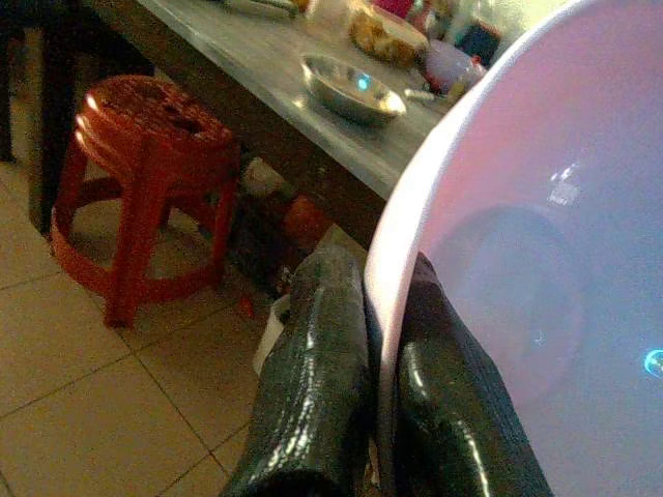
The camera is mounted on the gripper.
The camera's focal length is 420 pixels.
- Which is farther out, point column 540, row 267 or point column 45, row 252?
(a) point column 540, row 267 (b) point column 45, row 252
- b
- How far is point column 221, row 215 from where the picture was taken?
(a) 11.2 inches (b) 38.2 inches (c) 20.7 inches
- b
- does point column 84, row 325 exceed 20 inches in distance from the camera
(a) No (b) Yes
- b
- Estimate how far point column 540, row 267 lies from point column 168, row 379 in the physical scene.
(a) 23.1 inches (b) 14.8 inches (c) 36.1 inches (d) 9.4 inches
- c
